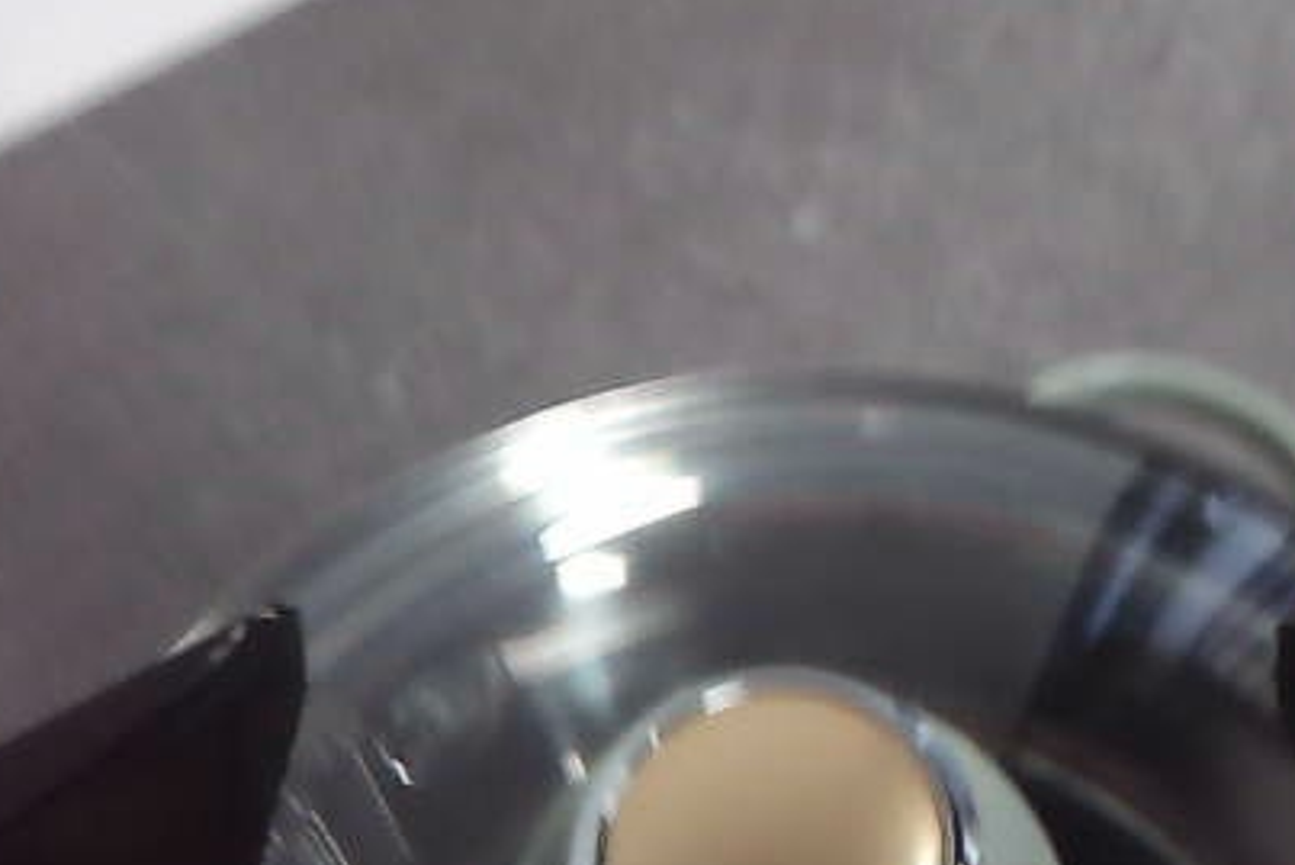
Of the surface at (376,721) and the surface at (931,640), the surface at (931,640) is lower.
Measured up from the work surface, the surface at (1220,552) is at 13 cm.
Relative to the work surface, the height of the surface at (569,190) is 0 cm.
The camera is 36 cm above the work surface.
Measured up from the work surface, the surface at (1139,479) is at 13 cm.
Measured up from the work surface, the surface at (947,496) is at 13 cm.
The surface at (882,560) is 12 cm above the work surface.
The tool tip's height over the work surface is 24 cm.
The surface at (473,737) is 12 cm above the work surface.
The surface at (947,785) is 19 cm above the work surface.
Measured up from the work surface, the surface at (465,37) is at 0 cm.
